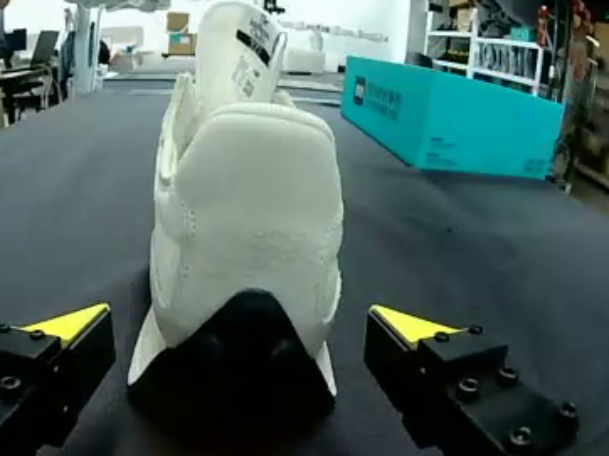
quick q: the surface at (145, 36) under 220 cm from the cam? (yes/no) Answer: No.
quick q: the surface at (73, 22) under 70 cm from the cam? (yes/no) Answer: No.
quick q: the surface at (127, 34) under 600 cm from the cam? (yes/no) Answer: Yes.
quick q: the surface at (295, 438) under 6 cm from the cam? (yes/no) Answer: No.
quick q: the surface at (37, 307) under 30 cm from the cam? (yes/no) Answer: Yes.
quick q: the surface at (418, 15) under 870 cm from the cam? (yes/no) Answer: Yes.
